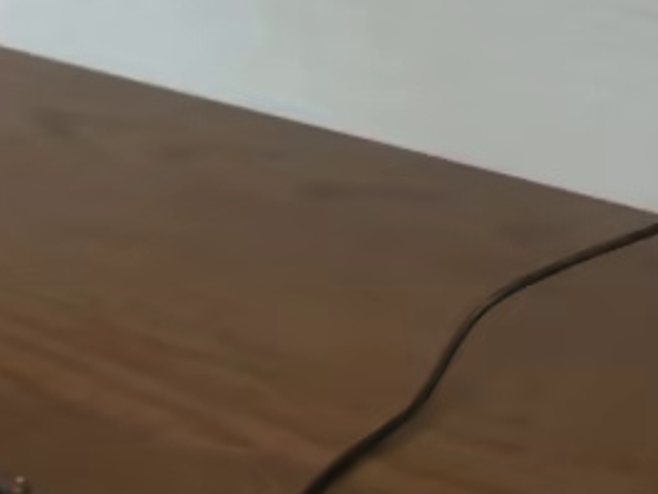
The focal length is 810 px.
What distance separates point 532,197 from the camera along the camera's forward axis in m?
0.566

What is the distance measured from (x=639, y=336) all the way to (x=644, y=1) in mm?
245

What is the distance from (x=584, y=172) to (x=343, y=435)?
34.5 cm

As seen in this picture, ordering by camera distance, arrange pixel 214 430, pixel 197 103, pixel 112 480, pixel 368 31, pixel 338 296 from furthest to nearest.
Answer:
pixel 197 103, pixel 368 31, pixel 338 296, pixel 214 430, pixel 112 480

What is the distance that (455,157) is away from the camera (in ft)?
2.043

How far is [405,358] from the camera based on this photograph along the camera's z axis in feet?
1.290

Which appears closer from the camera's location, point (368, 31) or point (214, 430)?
point (214, 430)

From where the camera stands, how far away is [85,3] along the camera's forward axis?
25.53 inches

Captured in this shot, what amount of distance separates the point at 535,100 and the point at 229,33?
0.781 feet

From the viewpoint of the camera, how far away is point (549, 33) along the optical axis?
1.844ft

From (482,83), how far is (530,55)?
0.040 meters

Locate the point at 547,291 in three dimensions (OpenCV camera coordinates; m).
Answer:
(0.129, 0.026, 0.462)

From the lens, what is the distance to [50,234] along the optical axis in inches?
17.81

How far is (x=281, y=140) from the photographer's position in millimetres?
598

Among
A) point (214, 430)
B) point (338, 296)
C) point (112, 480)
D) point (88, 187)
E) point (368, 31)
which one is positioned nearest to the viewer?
point (112, 480)

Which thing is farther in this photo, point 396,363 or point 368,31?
point 368,31

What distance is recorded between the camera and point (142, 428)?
1.104 feet

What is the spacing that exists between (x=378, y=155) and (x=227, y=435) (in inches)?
12.12

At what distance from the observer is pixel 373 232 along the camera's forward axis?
0.496 m

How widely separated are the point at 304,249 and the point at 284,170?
104 millimetres

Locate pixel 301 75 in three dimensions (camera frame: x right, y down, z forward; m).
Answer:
(-0.019, -0.132, 0.628)

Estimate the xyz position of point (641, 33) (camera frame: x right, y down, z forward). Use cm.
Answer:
(21.9, -14.9, 54.5)

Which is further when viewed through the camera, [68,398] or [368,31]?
[368,31]
